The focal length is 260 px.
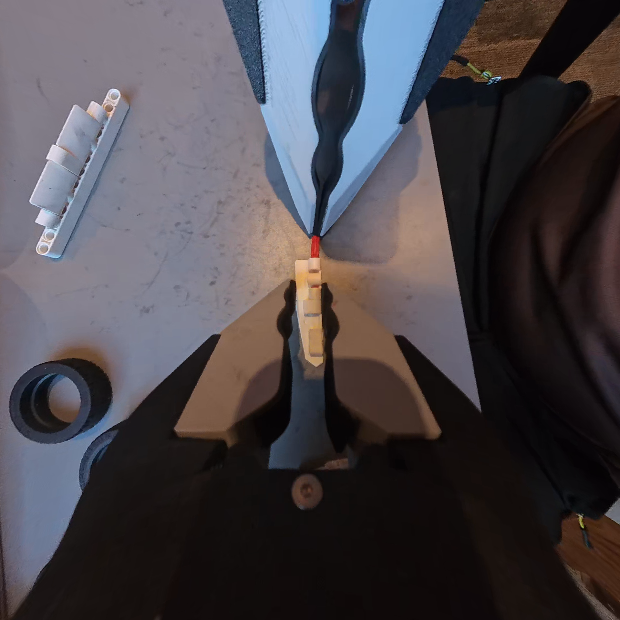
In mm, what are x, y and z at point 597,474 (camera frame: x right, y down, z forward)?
(260, 149, 235)

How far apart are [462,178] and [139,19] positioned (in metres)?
0.269

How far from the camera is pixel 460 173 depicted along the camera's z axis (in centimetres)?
24.6

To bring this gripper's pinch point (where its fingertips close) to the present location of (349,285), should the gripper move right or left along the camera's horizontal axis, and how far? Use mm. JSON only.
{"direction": "right", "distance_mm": 24}

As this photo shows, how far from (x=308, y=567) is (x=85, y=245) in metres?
0.190

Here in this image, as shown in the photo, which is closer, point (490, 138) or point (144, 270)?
point (144, 270)

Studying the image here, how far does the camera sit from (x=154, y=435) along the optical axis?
0.207ft

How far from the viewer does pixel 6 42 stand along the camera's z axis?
0.157 m

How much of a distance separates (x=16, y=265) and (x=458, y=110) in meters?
0.364

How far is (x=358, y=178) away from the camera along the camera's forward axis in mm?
126

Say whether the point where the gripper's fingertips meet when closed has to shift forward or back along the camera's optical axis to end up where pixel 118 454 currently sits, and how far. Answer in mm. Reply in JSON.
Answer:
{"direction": "back", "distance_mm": 93}

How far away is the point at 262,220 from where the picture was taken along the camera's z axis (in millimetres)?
156

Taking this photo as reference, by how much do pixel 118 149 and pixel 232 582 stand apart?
20.8 centimetres

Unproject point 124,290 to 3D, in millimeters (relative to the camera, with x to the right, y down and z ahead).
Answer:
(-108, -11, 152)

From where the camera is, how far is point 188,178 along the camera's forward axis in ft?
0.512

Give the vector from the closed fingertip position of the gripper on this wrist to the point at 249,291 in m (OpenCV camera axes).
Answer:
(-0.036, 0.004, 0.001)

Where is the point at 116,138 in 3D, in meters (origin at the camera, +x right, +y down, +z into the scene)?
(-0.116, -0.103, 0.156)

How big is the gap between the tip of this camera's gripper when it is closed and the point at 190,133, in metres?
0.117

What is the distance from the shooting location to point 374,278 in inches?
6.12

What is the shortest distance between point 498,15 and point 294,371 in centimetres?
142.2

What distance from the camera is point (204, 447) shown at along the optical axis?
61 mm

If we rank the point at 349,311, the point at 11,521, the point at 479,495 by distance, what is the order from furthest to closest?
1. the point at 11,521
2. the point at 349,311
3. the point at 479,495

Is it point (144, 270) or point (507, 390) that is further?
point (507, 390)

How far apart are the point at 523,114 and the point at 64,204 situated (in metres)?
0.359

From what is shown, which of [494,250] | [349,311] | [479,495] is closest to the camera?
[479,495]

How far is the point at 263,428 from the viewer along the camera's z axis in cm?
6.9

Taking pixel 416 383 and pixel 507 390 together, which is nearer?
pixel 416 383
